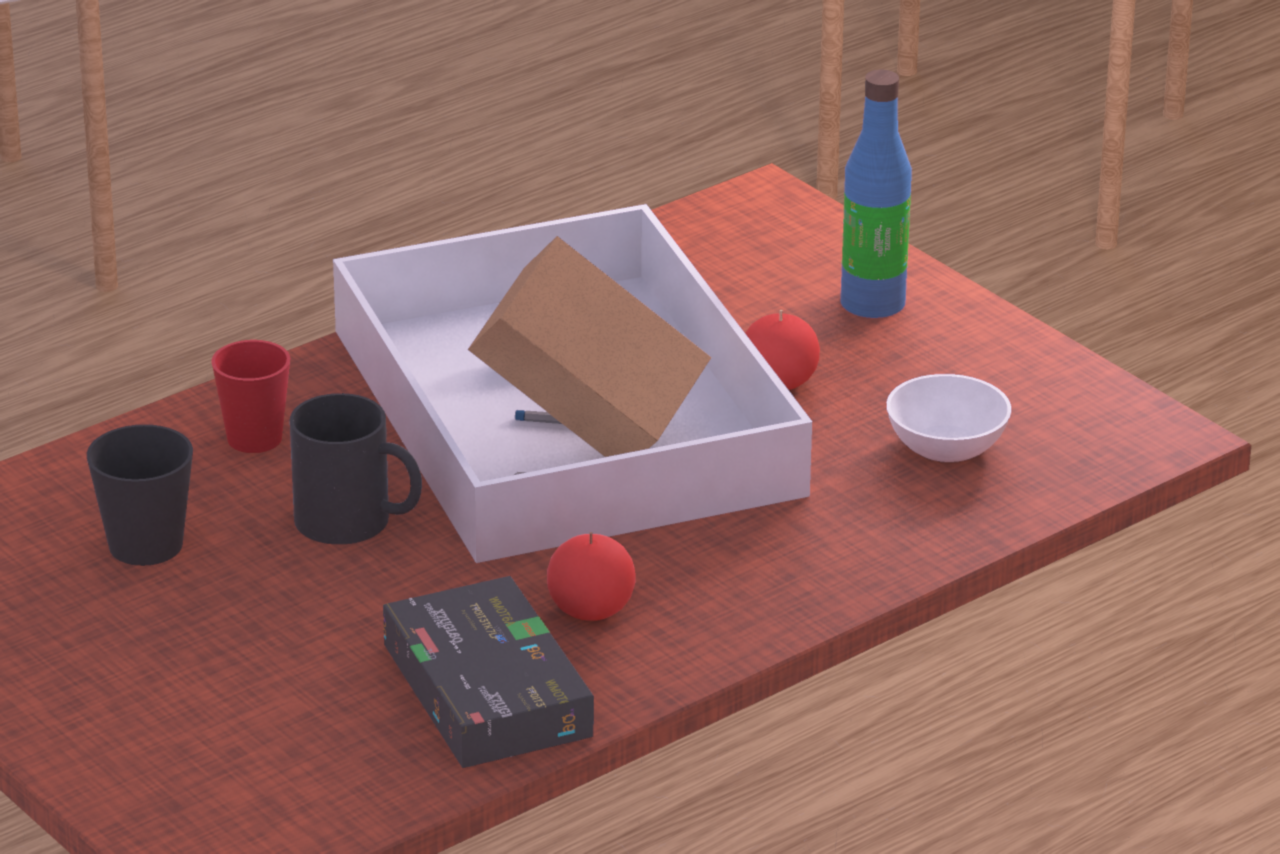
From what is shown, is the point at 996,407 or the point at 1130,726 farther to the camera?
the point at 1130,726

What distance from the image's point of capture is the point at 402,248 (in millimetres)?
3841

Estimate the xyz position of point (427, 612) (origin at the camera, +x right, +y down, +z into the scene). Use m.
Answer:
(-0.170, 0.149, 3.413)

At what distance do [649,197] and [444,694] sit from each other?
7.822ft

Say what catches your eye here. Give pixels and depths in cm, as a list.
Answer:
- bottle [876,207]: 382.9 cm
- box [488,671]: 334.4 cm

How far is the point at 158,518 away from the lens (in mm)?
3511

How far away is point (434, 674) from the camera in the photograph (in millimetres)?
3340

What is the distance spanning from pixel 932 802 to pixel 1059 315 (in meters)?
1.04

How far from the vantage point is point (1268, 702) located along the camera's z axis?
4.68m

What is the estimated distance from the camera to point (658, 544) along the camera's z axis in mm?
3572

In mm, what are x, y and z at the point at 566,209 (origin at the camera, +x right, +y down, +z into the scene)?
(-97, -286, 5611)

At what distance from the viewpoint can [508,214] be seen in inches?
220.43

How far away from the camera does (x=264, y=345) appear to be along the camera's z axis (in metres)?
3.69

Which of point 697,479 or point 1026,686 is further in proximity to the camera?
point 1026,686

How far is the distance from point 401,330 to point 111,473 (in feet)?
1.31

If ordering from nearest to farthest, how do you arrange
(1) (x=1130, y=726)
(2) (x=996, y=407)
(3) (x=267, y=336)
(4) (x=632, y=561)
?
(4) (x=632, y=561)
(2) (x=996, y=407)
(1) (x=1130, y=726)
(3) (x=267, y=336)

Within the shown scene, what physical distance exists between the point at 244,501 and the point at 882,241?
0.64 metres

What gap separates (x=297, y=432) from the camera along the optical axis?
3.53 metres
